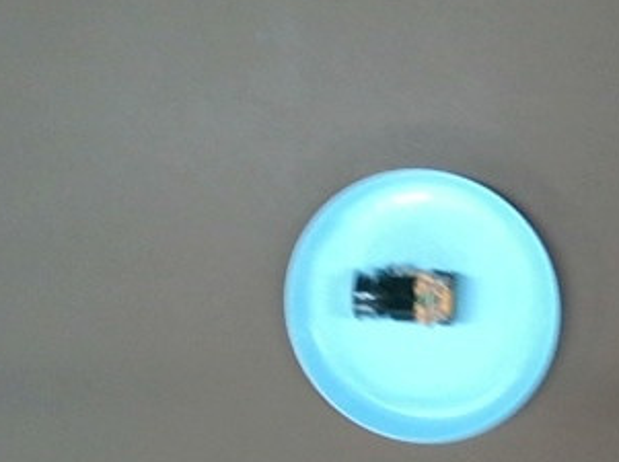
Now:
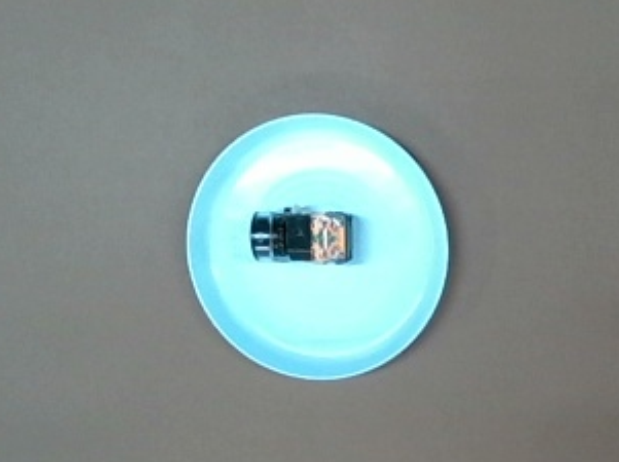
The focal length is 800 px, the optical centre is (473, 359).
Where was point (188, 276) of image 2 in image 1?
[284, 329]
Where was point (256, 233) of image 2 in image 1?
[357, 291]
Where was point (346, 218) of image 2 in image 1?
[452, 279]
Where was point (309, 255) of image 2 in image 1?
[411, 316]
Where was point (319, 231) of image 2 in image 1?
[422, 291]
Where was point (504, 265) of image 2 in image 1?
[615, 328]
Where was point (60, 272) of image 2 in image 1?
[158, 321]
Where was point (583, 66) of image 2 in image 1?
out of view
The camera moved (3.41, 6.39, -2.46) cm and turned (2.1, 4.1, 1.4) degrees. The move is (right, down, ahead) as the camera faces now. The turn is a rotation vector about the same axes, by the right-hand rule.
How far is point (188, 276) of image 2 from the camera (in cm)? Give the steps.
Match in image 1: (284, 329)
Lens distortion: small
With the camera's turn undone = (284, 329) rotated by (-2.1, -4.1, -1.4) degrees = (222, 363)
Disparity in y = 363 - 276 = 87 px
Pixels from centre = 363 - 359 = 4 px
Depth = (focal length * move down - pixels from centre * move ahead) / disparity = (800 * 6.39 - 4 * (-2.46)) / 87 = (5112 - (-9.84)) / 87 = 5121.84 / 87 = 58.9 cm
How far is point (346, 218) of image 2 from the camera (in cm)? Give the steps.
Match in image 1: (452, 279)
Lens distortion: small
With the camera's turn undone = (452, 279) rotated by (-2.1, -4.1, -1.4) degrees = (393, 309)
Disparity in y = 309 - 218 = 91 px
Pixels from centre = 309 - 359 = -50 px
Depth = (focal length * move down - pixels from centre * move ahead) / disparity = (800 * 6.39 - (-50) * (-2.46)) / 91 = (5112 - 123) / 91 = 4989 / 91 = 54.8 cm
